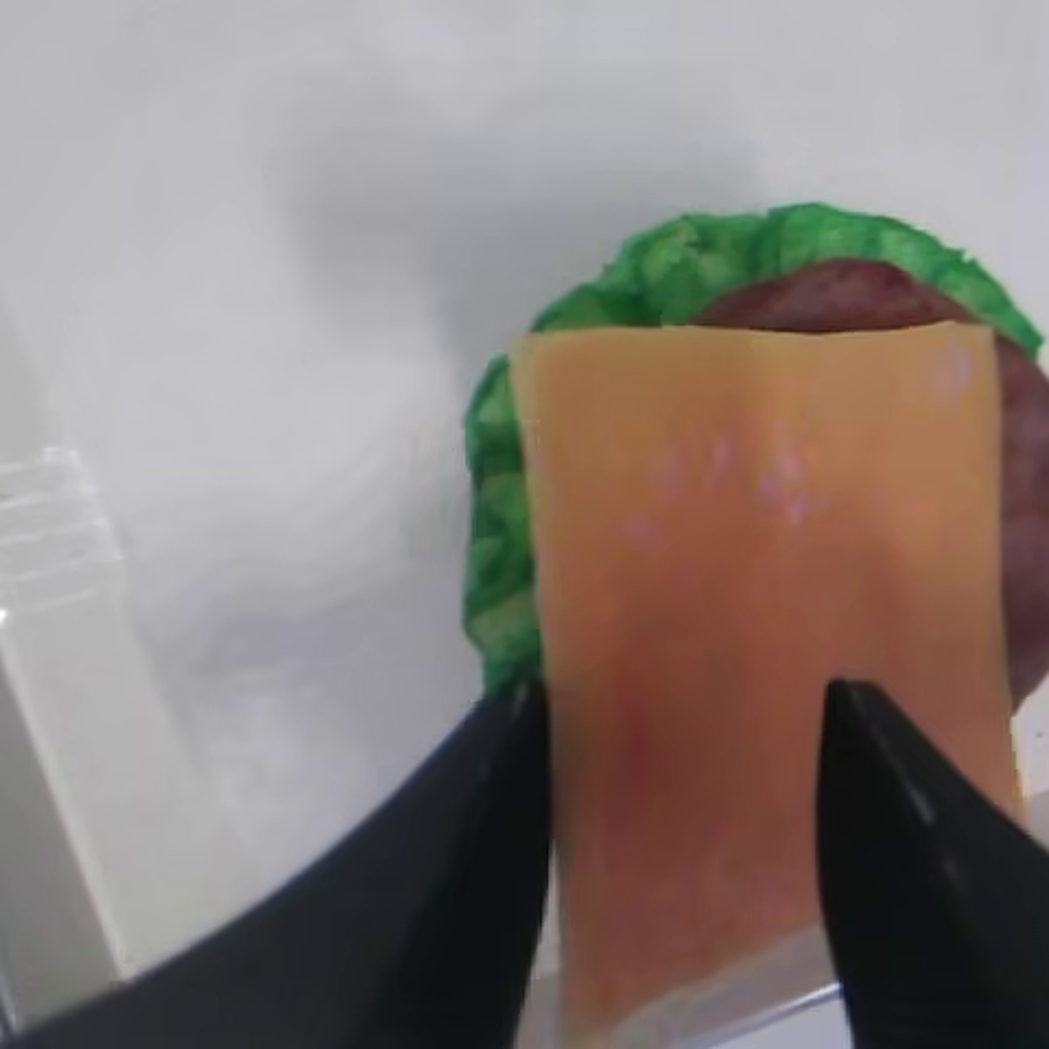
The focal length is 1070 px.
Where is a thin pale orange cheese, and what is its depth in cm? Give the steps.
Pixel: (763, 508)
Edges: (751, 333), (800, 929)
Span in pixels = sqrt((800 - 751)^2 + (929 - 333)^2) = 598 px
Actual span: about 7.2 cm
Depth = focal length * actual span / span in pixels = 1070 * 7.2 / 598 = 12.9 cm
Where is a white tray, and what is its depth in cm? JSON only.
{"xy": [274, 219], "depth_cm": 18.0}
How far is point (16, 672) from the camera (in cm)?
17.5
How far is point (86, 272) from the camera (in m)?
0.174
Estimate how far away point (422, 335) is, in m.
0.189
